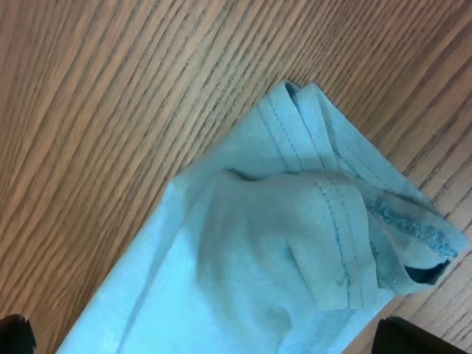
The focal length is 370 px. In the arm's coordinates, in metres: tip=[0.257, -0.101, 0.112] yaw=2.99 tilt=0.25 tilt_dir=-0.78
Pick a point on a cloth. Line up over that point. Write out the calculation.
Cloth: pixel (290, 232)
Where the gripper would land: (238, 231)
Error right in the image: about 0.023 m
Error up in the image: about 0.002 m
Image right, in the arm's axes = (cos(yaw), sin(yaw)) = (cos(2.99), sin(2.99)) = (-0.989, 0.151)
Image up, in the arm's axes = (-sin(yaw), cos(yaw)) = (-0.151, -0.989)
Move = error right * image right + error up * image up = 0.023 * (-0.989, 0.151) + 0.002 * (-0.151, -0.989) = (-0.023, 0.001) m
Goal = tip + move = (0.257, -0.101) + (-0.023, 0.001) = (0.234, -0.100) m
Length of the move = sqrt((-0.023)^2 + 0.001^2) = 0.023 m
Lined up before the move (within 0.02 m)? 0.023 >= 0.02, so no
